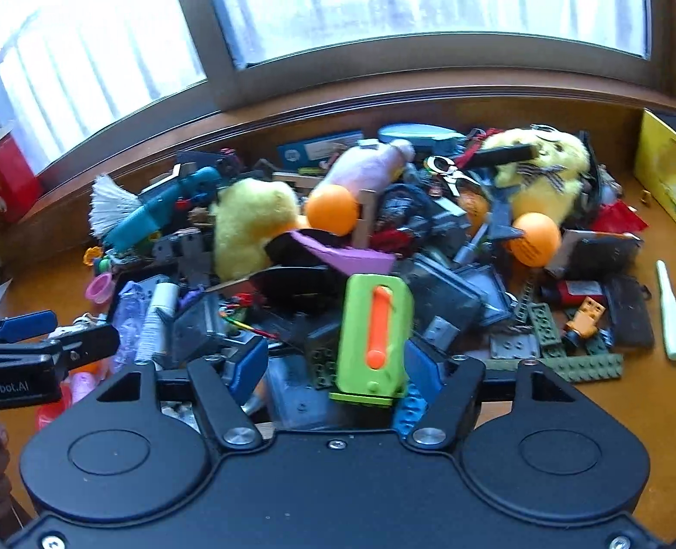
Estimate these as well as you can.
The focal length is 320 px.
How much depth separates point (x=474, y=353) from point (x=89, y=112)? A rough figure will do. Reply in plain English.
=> The distance from the camera to point (x=89, y=112) exceeds that to point (x=474, y=353) by 301 mm.
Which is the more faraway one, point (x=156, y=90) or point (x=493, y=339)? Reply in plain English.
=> Of the two, point (x=156, y=90) and point (x=493, y=339), the farther is point (x=156, y=90).
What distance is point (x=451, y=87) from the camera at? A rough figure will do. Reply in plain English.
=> Point (x=451, y=87) is at a depth of 273 mm.
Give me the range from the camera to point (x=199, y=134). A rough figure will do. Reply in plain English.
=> Point (x=199, y=134) sits 338 mm from the camera.
